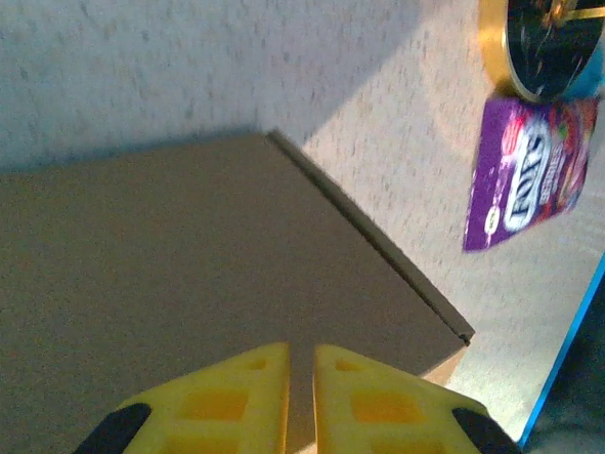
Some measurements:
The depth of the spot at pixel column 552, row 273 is 51.0 centimetres.
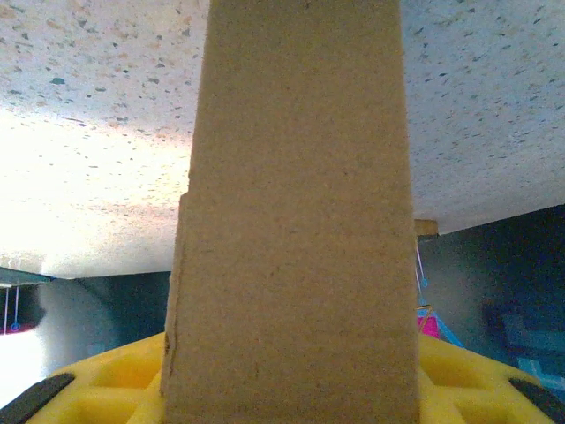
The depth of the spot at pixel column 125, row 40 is 9.3 centimetres.
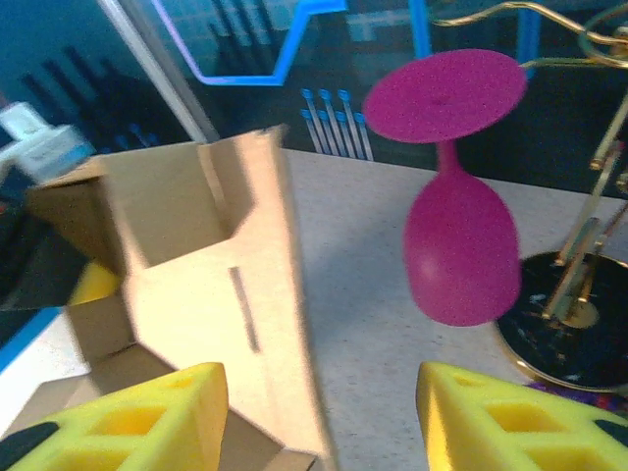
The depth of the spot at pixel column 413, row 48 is 46.6 centimetres.
